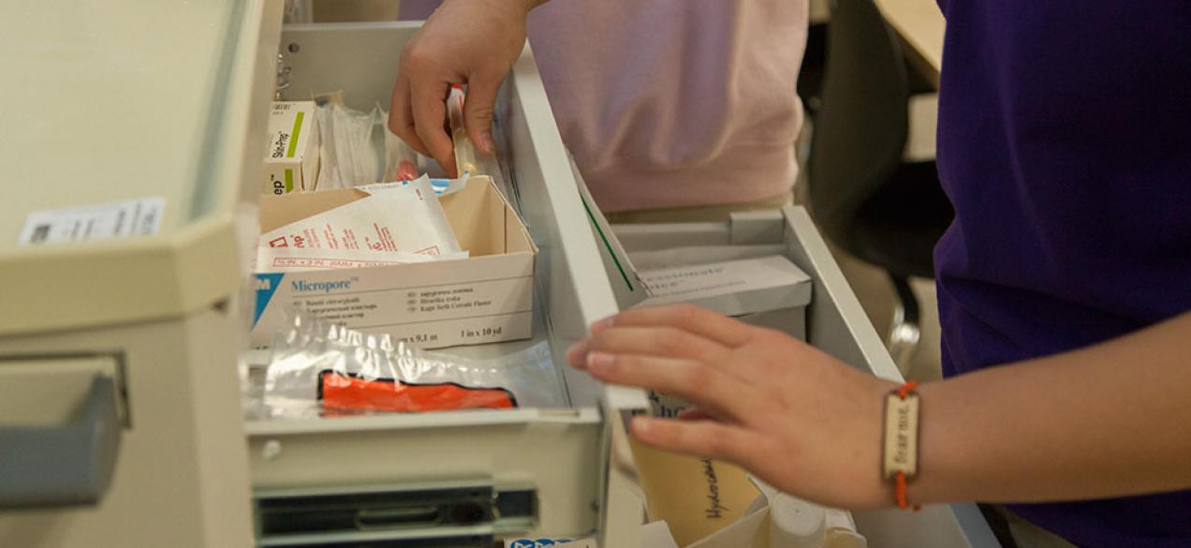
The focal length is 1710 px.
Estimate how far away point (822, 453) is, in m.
0.835
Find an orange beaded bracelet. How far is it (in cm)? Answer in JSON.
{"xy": [901, 439], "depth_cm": 83.2}
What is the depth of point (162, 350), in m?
0.751
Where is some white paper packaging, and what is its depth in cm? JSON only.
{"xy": [375, 227], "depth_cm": 105.9}
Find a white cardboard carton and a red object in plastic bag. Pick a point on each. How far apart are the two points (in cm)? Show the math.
White cardboard carton: pixel (414, 288), depth ≈ 100.4 cm
Red object in plastic bag: pixel (404, 394), depth ≈ 94.3 cm
Difference across the image ≈ 5.9 cm
Depth difference = 100.4 - 94.3 = 6.1 cm
Distance = √(difference across the image² + depth difference²) = √(5.9² + 6.1²) = 8.5 cm
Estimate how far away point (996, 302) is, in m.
1.072
